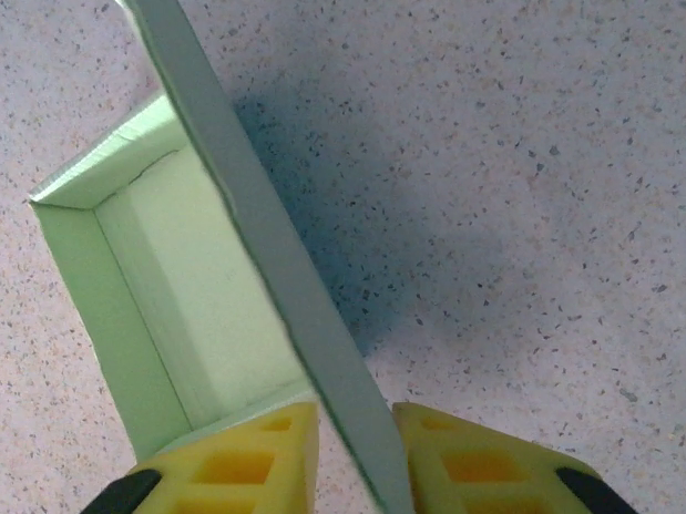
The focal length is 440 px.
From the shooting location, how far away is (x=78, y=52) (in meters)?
0.255

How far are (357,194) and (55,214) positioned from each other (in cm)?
15.6

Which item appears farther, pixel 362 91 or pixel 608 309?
pixel 362 91

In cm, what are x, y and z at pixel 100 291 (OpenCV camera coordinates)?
(-12.8, 1.8, 22.8)

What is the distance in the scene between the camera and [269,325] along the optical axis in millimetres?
224

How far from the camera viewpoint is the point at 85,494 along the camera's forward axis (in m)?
0.256

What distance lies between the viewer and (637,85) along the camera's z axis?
0.587 ft

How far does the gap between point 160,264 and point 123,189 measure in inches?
1.92

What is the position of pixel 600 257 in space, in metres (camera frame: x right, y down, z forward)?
(0.110, 0.000, 0.183)

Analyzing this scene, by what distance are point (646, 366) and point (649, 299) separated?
28 mm

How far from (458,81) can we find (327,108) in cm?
6.3

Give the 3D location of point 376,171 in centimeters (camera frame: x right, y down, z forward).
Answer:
(1.6, -4.1, 20.9)

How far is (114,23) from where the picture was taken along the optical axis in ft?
0.815

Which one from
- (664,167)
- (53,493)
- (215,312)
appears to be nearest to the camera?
(664,167)

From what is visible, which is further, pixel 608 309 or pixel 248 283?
pixel 248 283

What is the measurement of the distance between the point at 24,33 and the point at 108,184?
12.1cm

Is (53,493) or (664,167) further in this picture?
(53,493)

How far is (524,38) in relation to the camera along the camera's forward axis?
190 millimetres

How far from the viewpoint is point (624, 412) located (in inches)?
7.12

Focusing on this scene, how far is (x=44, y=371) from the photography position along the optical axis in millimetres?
264

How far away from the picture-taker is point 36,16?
0.864ft

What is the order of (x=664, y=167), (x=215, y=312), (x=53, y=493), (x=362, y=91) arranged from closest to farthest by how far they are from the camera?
1. (x=664, y=167)
2. (x=362, y=91)
3. (x=215, y=312)
4. (x=53, y=493)

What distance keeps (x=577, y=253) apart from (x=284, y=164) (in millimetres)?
143
